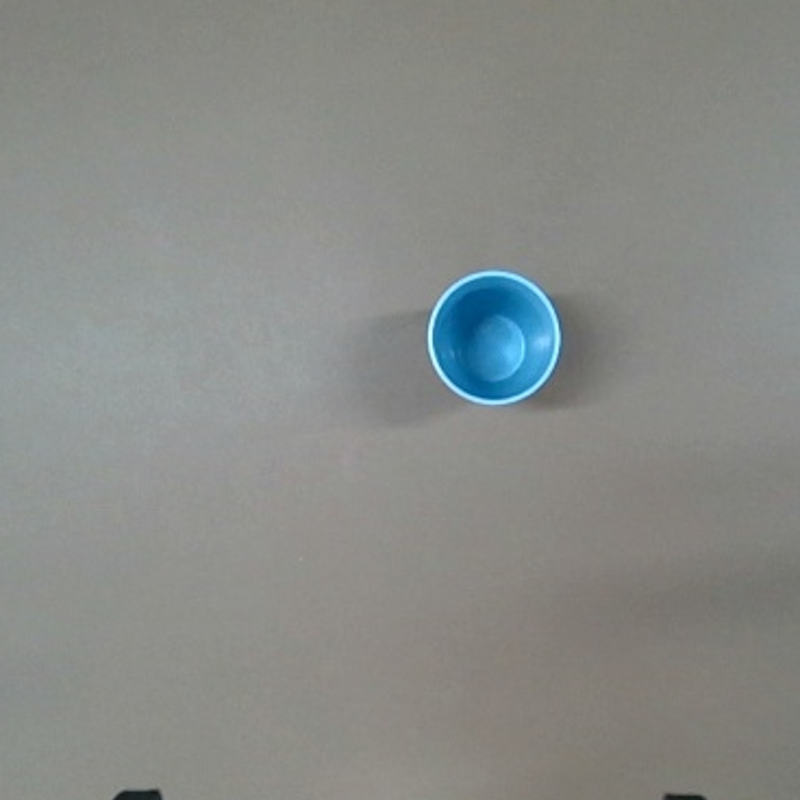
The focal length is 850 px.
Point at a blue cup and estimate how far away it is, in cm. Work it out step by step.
Pixel: (494, 335)
Endpoints: (494, 270), (494, 403)
Span in pixels = 403 - 270 = 133 px
Actual span: about 8.7 cm
Distance = focal length * actual span / span in pixels = 850 * 8.7 / 133 = 55.6 cm
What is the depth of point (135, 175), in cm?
58.5
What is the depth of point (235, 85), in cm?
57.5
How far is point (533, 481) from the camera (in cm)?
61.5
